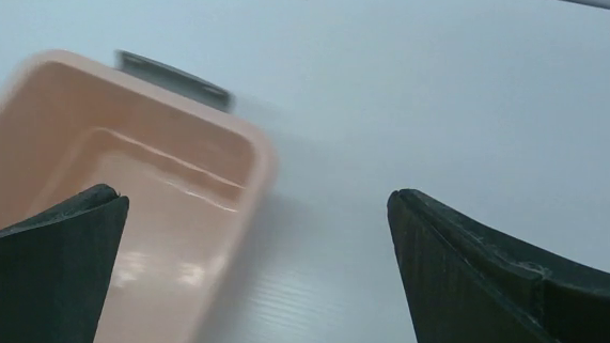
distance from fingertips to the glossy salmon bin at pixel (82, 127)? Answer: about 32.1 cm
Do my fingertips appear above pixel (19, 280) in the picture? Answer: yes
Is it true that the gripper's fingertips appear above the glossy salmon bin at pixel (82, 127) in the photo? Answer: no
